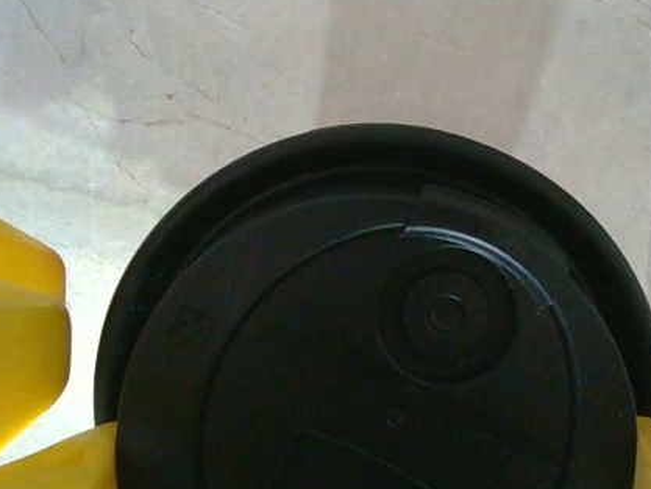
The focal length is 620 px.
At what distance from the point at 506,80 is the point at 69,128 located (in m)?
0.148

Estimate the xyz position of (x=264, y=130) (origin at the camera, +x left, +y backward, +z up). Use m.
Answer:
(0.020, -0.204, 0.038)

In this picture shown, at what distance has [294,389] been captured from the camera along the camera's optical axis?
8.2cm

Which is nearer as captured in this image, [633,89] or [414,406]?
[414,406]

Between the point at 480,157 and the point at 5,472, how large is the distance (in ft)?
0.246

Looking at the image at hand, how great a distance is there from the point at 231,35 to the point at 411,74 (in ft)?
0.198

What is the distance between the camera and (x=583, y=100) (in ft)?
0.613

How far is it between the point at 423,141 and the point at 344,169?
0.012 m

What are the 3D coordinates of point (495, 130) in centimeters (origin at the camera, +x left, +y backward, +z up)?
(-5.5, -19.2, 3.6)

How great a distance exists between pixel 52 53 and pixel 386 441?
189 mm

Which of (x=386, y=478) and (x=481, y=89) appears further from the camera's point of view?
(x=481, y=89)

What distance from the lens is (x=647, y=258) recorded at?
0.190 meters

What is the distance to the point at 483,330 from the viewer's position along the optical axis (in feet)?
0.260

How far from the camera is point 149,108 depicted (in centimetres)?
21.0

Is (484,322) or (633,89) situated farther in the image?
(633,89)

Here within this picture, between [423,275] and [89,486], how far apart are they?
0.048 m

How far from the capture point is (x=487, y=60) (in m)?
0.190

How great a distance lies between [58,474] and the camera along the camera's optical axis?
0.259 ft

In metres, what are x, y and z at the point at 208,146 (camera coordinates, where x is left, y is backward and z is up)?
(0.039, -0.208, 0.033)

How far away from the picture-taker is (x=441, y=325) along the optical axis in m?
0.080

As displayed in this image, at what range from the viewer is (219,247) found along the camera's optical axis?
0.081 meters
